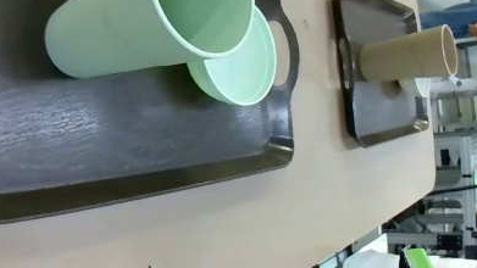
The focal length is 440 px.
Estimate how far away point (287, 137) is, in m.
0.552
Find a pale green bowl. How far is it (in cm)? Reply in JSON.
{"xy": [237, 78], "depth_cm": 46.1}
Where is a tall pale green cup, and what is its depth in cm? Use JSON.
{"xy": [121, 32], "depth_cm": 25.7}
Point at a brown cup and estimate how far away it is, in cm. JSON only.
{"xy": [423, 54], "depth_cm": 67.8}
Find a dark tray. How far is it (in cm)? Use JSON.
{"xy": [53, 144], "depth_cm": 33.4}
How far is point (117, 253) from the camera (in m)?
0.373
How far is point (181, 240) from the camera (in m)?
0.433
